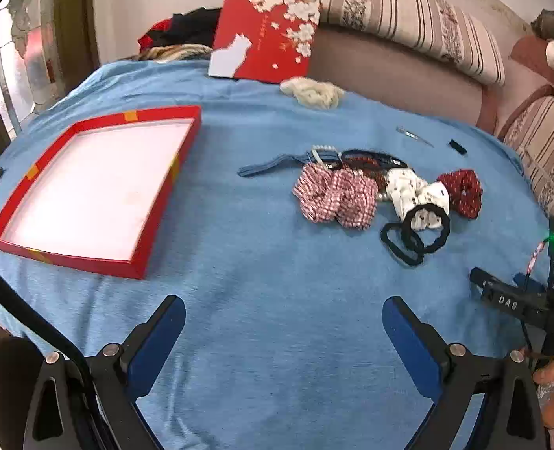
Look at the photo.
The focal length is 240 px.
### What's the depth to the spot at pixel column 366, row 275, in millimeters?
Maybe 201 mm.

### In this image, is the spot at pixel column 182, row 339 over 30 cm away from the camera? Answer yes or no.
No.

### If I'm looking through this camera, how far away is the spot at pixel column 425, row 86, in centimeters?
I'd say 49.2 cm.

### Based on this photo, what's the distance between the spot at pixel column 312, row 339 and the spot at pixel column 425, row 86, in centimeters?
Around 68.6 cm.

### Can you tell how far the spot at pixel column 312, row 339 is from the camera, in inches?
Roughly 6.4 in from the viewpoint.

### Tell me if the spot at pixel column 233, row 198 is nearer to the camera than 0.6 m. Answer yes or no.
Yes.

